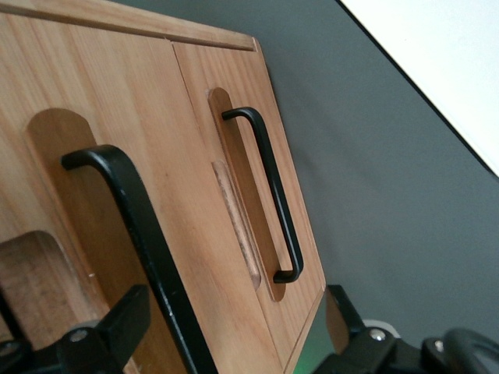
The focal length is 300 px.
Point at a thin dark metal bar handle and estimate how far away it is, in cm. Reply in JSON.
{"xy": [110, 160], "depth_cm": 12.3}
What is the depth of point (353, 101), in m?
0.33
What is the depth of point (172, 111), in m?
0.20
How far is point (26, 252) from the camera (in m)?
0.12
